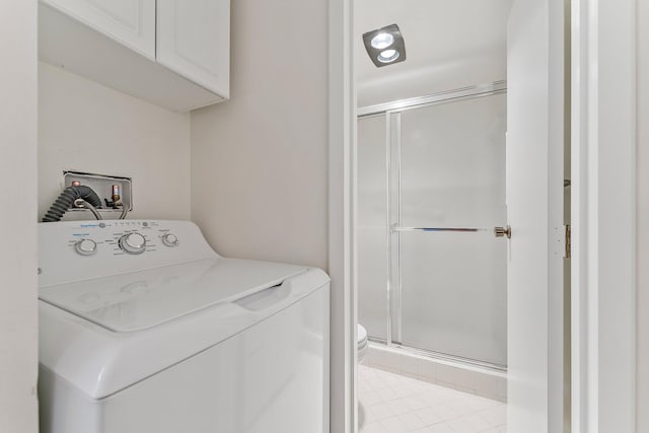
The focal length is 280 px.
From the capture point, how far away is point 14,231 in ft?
1.06

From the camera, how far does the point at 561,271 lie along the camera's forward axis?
28.7 inches

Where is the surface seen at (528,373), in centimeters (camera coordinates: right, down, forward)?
(67, 52, 92)

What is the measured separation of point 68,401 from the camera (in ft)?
1.11

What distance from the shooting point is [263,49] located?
3.55ft

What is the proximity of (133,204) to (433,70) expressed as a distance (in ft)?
6.49

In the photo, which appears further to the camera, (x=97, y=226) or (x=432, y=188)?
(x=432, y=188)

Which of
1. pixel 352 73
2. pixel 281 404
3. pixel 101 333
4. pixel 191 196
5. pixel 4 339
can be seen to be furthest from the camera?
pixel 191 196

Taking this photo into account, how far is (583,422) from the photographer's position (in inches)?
25.9

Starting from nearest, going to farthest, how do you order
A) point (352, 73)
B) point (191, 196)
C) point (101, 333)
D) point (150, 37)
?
point (101, 333)
point (150, 37)
point (352, 73)
point (191, 196)

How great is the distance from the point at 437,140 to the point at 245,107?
1506 millimetres

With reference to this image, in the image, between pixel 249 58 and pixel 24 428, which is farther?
pixel 249 58

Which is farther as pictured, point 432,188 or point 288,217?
point 432,188

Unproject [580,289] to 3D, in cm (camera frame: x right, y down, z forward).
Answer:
(60, 17, 66)

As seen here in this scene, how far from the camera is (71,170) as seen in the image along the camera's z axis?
0.89m

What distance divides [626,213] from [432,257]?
1527mm

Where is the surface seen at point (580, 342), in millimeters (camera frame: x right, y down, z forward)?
(602, 296, 662)

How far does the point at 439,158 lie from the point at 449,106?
0.37 meters

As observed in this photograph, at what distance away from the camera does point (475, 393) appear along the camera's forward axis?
68.2 inches

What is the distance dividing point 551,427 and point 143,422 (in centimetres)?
95

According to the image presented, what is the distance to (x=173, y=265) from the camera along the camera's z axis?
0.96 metres

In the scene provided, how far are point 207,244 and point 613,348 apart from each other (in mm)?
1237

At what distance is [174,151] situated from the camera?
1208 millimetres
